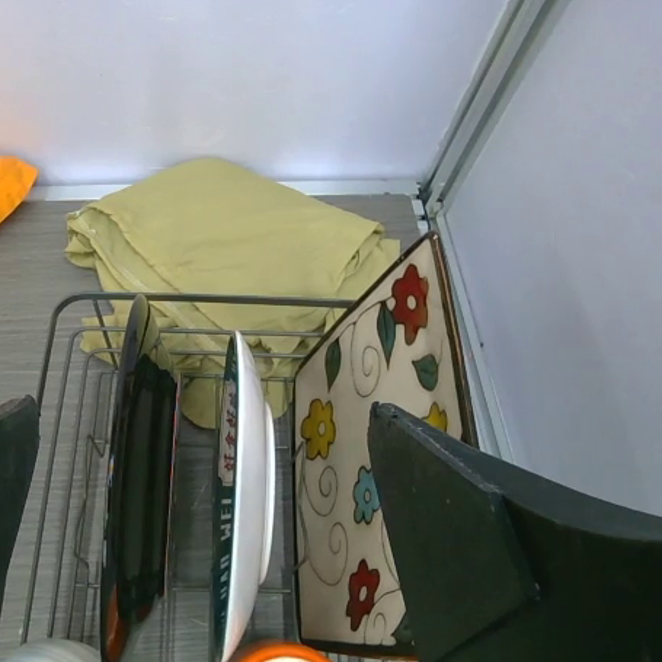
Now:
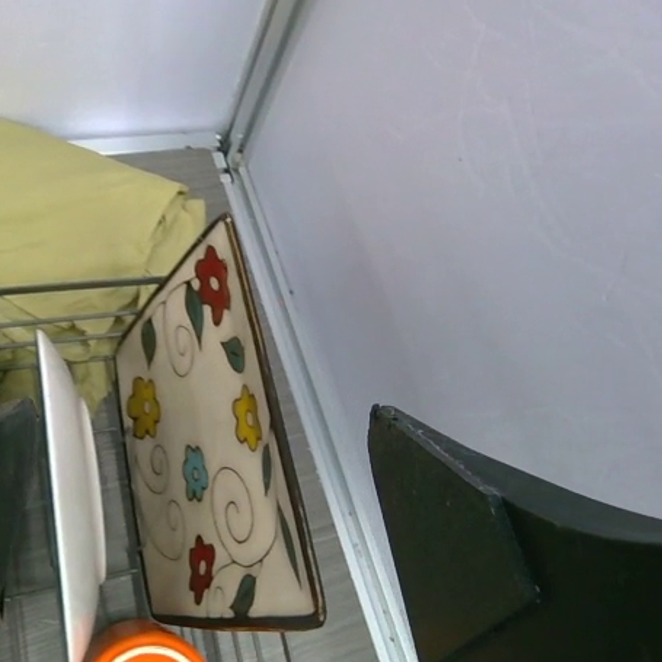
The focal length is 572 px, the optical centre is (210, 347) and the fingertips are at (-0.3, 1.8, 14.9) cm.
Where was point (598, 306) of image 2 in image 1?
out of view
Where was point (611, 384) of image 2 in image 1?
out of view
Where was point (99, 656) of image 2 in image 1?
[244, 660]
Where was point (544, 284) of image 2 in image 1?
out of view
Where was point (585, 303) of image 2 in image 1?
out of view
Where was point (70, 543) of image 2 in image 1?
[242, 542]
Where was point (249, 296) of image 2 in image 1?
[451, 311]
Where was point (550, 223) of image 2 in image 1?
out of view
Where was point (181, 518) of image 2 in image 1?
[344, 542]
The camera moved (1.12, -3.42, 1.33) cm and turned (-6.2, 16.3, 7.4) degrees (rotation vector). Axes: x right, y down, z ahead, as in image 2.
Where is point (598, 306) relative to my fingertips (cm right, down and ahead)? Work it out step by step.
In image 1: out of view, so can't triangulate
Depth ≈ 29.3 cm
Right of the camera ≈ 20.2 cm
Down from the camera ≈ -2.1 cm
Offset = (right, down, depth) - fingertips = (20.2, -2.1, 29.3) - (-0.3, 1.8, 14.9) = (20.5, -3.9, 14.4) cm
Would closing now pinch that exact spot? no
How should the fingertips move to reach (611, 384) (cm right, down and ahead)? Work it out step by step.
In image 1: out of view, so can't triangulate
Depth ≈ 29.4 cm
Right of the camera ≈ 20.9 cm
Down from the camera ≈ 2.0 cm
Offset = (right, down, depth) - fingertips = (20.9, 2.0, 29.4) - (-0.3, 1.8, 14.9) = (21.2, 0.2, 14.5) cm
Would closing now pinch that exact spot? no
